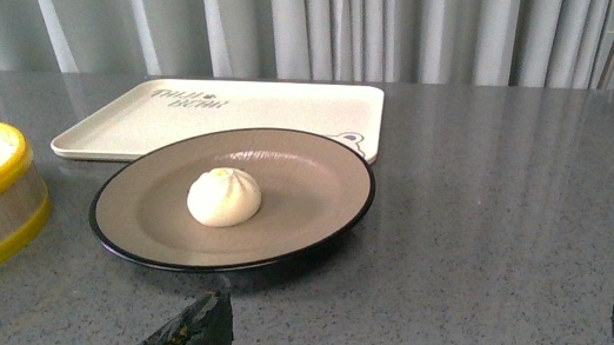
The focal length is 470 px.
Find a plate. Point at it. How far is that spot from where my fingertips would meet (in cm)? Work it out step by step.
Where the fingertips would meet: pixel (411, 304), depth: about 10.0 cm
Plate: pixel (315, 181), depth: about 43.4 cm
Ahead = object depth - fingertip depth = 43.4 - 10.0 = 33.4 cm
Right of the fingertips: about -6.2 cm
Down from the fingertips: about -3.8 cm
Total distance = sqrt(ahead^2 + right^2 + down^2) = sqrt(33.4^2 + (-6.2)^2 + (-3.8)^2) = 34.2 cm
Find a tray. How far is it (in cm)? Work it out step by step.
Position in the image: (160, 113)
Edge pixels: (84, 119), (380, 121)
Size in pixels = sqrt((380 - 84)^2 + (121 - 119)^2) = 296 px
True size: about 38.4 cm
Distance from the camera = focal length * true size / size in pixels = 470 * 38.4 / 296 = 61.0 cm
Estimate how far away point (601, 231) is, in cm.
42.5
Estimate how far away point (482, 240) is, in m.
0.410
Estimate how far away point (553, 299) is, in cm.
34.5
